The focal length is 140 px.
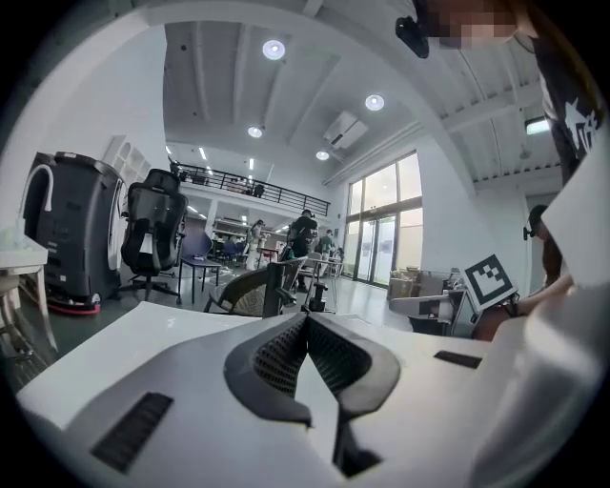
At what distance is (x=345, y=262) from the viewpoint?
5.945 meters

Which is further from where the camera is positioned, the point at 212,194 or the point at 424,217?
the point at 212,194

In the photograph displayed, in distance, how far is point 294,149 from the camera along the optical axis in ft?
20.158

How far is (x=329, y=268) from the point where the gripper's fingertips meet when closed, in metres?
5.249

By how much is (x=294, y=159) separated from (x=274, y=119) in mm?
2013

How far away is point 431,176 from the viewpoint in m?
2.772

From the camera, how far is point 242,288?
0.546 meters

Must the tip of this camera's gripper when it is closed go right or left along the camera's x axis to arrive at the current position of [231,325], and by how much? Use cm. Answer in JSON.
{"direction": "left", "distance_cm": 19.2}

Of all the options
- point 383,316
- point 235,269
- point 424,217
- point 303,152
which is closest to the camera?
point 383,316

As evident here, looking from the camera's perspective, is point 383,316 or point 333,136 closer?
point 383,316

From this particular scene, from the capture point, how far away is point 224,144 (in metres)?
5.149

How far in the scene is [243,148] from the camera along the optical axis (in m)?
5.480

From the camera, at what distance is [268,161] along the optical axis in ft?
19.674

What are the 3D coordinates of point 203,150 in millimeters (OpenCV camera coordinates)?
(-4745, -4381, 5229)

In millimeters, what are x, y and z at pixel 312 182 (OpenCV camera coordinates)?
(357, -3067, 6914)

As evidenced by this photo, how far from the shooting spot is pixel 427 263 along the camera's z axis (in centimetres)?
272.0

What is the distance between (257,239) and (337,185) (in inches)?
193.06

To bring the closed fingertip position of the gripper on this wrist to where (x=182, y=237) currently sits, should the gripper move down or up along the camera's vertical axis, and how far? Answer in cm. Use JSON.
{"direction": "up", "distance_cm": 11.2}

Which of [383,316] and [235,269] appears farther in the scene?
[235,269]

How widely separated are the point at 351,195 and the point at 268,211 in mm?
3817

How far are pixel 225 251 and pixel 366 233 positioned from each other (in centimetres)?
511.3

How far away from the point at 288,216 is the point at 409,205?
15.318 feet

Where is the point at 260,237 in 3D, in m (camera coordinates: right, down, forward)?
(-1.386, -0.180, 4.403)

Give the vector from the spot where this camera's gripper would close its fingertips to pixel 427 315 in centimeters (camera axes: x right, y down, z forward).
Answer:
(16.6, 4.8, 4.6)

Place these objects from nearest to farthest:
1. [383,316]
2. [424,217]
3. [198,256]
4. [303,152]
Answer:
[198,256] < [383,316] < [424,217] < [303,152]

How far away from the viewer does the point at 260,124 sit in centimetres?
512.5

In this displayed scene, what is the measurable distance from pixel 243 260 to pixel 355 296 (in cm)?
396.4
